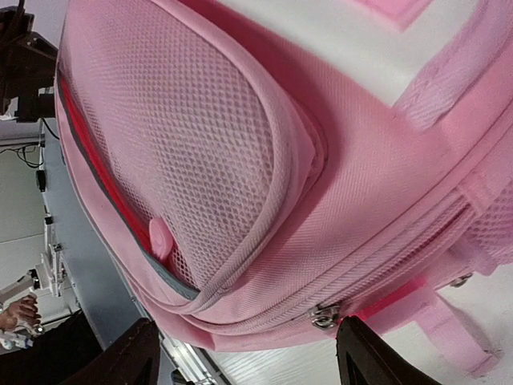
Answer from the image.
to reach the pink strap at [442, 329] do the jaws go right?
Yes.
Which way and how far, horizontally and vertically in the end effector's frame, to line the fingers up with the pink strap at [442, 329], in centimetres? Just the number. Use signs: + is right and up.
[14.0, -7.0]
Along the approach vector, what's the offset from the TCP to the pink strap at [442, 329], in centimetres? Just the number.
3.0
